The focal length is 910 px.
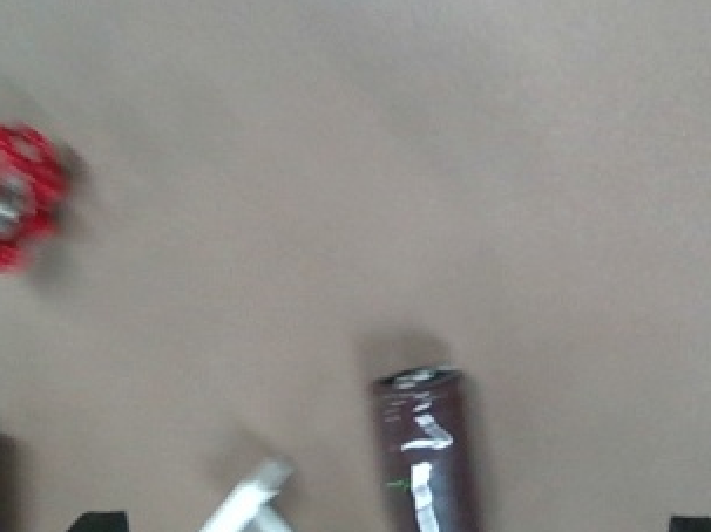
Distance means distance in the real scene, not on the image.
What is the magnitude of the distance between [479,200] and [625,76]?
6.0 cm

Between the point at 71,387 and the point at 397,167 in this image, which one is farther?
the point at 71,387

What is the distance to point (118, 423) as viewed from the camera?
336 millimetres

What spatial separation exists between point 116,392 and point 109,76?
111 mm

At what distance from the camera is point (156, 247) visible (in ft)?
1.06

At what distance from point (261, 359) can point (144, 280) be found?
0.163 ft

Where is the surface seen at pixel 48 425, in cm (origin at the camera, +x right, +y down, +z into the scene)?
(-10.9, 5.7, 34.4)

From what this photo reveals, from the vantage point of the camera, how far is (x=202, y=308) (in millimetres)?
321

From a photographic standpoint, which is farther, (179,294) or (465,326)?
(179,294)

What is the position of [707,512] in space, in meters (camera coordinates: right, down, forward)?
(0.115, 0.080, 0.289)

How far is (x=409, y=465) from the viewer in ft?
0.93

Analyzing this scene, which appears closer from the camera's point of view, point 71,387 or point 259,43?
point 259,43

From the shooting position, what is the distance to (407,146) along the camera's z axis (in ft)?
0.97

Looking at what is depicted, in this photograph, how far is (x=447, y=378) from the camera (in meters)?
0.29

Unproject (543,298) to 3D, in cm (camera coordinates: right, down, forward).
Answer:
(6.1, 1.1, 29.1)

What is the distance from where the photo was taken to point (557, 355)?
293 mm

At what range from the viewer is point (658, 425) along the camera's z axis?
0.29 m

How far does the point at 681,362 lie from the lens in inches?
11.15

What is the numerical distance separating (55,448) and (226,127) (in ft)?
0.44

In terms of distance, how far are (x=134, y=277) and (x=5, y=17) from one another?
3.94 inches

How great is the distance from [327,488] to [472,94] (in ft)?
0.47

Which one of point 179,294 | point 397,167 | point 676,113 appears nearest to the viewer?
point 676,113

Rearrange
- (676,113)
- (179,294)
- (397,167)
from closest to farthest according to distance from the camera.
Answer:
1. (676,113)
2. (397,167)
3. (179,294)
